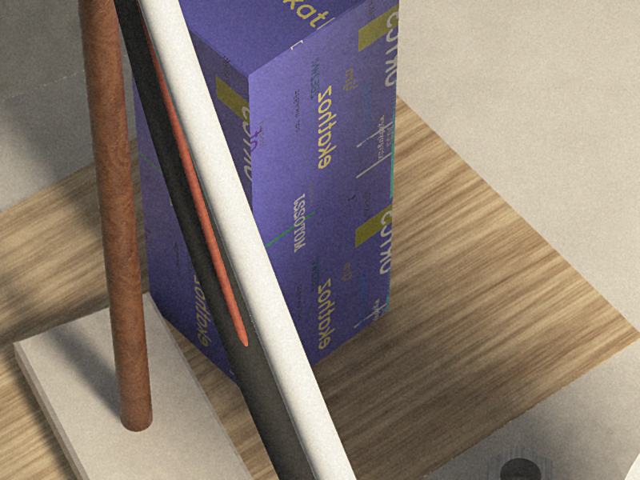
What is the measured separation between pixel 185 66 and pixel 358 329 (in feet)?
1.082

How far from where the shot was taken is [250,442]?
3.598 feet

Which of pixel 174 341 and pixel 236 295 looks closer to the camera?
pixel 236 295

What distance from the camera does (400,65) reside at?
1.226 meters

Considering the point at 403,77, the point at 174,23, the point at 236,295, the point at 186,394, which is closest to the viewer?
the point at 174,23

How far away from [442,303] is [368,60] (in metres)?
0.174

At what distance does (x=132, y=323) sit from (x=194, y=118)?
0.220 m

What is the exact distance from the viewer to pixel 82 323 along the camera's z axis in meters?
1.115

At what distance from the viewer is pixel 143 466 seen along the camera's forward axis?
1072 millimetres

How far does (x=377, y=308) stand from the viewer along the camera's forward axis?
1.129 m

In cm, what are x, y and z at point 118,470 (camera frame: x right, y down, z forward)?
(-8.0, 9.2, 107.1)

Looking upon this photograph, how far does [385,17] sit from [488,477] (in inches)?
7.88

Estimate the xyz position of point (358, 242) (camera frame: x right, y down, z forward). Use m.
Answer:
(0.015, 0.001, 1.081)

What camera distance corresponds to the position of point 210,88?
0.976m

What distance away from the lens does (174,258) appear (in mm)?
1091

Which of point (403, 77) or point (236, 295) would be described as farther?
point (403, 77)

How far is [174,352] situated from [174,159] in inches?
10.05

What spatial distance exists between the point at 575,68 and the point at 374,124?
21.9cm

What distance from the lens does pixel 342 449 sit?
82.3cm

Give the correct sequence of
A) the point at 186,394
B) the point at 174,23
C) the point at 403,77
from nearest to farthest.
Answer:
the point at 174,23
the point at 186,394
the point at 403,77

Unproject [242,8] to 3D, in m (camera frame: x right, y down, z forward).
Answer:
(-0.028, -0.084, 0.968)

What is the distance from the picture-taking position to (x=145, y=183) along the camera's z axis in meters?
1.071
